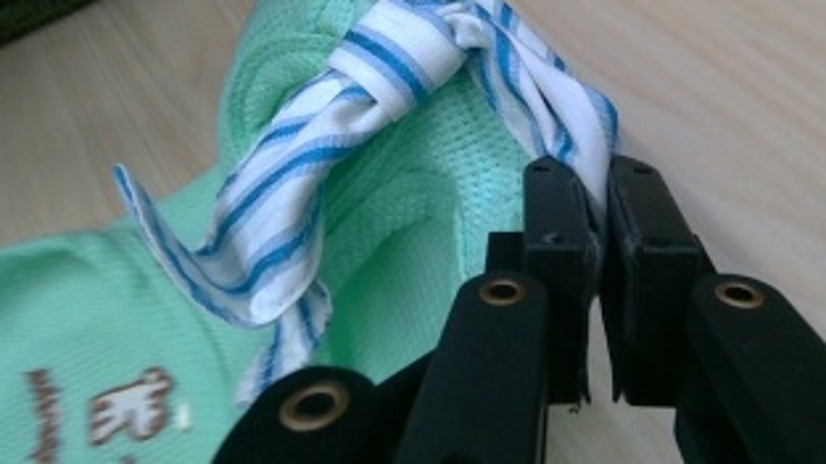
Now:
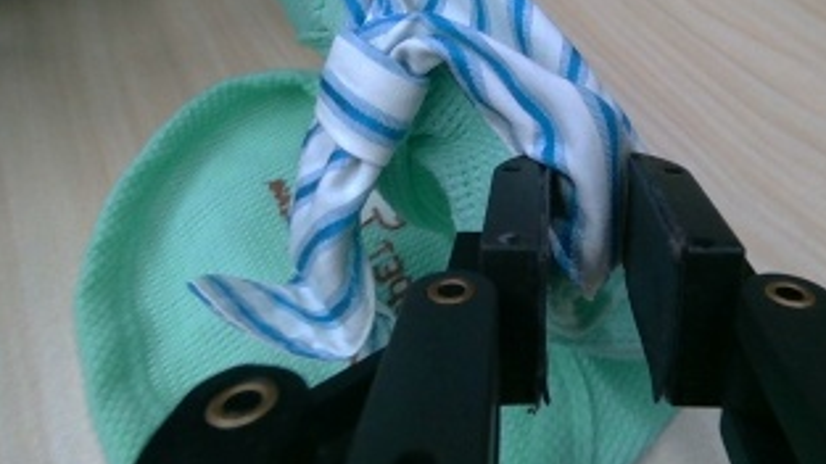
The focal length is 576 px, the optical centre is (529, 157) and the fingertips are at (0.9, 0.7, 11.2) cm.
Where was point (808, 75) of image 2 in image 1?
[690, 134]
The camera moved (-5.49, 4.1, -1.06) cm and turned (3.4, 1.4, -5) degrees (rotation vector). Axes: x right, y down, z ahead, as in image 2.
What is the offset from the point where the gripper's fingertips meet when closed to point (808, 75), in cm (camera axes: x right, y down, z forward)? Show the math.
Match in image 1: (690, 134)
Lens distortion: small
Corrected for the turn = (690, 134) rotated by (-3.4, -1.4, 5) degrees = (675, 182)
Disparity in x = 675 − 808 = -133 px
Pixels from centre = 675 − 529 = 146 px
Depth = (focal length × move right − pixels from centre × move ahead) ÷ disparity = (576 × (-5.49) − 146 × (-1.06)) ÷ (-133) = (-3162.24 − (-154.76)) ÷ (-133) = -3007.48 ÷ (-133) = 22.6 cm
Right of the camera = (x − centre x) × depth ÷ focal length = (808 − 529) × 22.6 ÷ 576 = 10.9 cm
Down from the camera = (y − centre y) × depth ÷ focal length = (75 − 157) × 22.6 ÷ 576 = -3.2 cm
From the fingertips = (right, down, depth) − fingertips = (10.9, -3.2, 22.6) − (0.9, 0.7, 11.2) = (10.0, -3.9, 11.4) cm
Between the fingers? no
